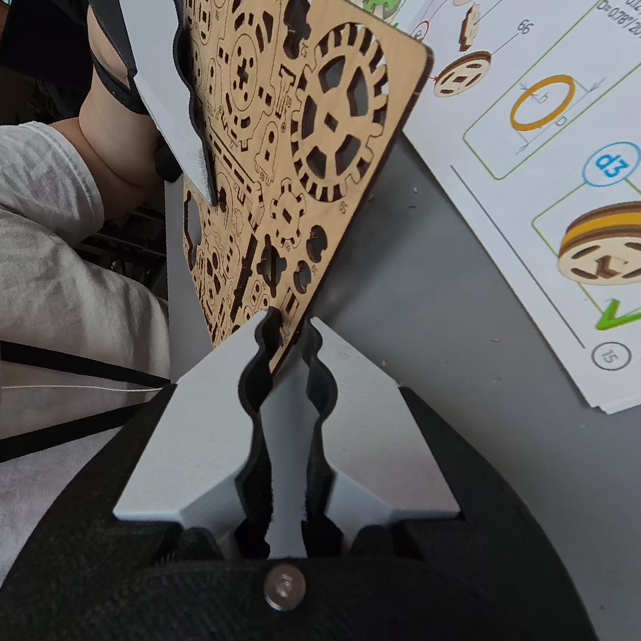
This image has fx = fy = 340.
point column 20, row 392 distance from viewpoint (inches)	9.3
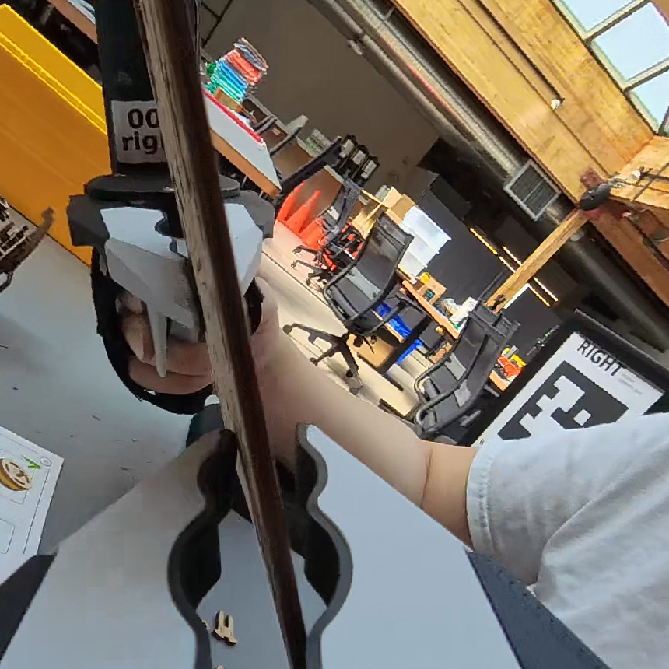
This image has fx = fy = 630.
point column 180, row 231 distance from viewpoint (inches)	11.8
